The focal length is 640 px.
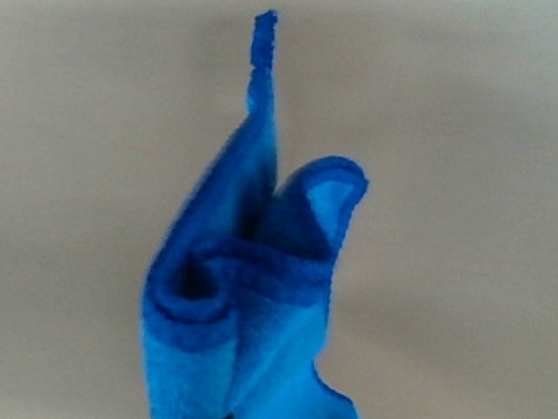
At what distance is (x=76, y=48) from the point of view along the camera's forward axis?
32.5cm

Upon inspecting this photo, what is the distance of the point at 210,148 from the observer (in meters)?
0.326

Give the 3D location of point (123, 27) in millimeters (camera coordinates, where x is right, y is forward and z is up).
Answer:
(-79, 315, 92)

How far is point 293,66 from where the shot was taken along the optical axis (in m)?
0.302

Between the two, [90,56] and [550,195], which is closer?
[550,195]

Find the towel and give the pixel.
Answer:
[243, 301]

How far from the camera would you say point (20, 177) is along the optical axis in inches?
14.04

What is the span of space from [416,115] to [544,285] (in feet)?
0.334

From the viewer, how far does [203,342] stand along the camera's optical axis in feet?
0.401

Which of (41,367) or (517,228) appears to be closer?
(517,228)

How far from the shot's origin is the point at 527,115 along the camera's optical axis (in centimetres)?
28.8

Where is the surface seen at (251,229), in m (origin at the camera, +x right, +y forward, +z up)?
(-0.009, 0.203, -0.007)

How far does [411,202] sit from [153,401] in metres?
0.204

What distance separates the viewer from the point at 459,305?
1.052 ft

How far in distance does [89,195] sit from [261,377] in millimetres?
205

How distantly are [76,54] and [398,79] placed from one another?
16.5 cm

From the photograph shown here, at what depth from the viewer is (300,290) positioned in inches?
6.85

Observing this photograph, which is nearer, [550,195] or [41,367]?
[550,195]
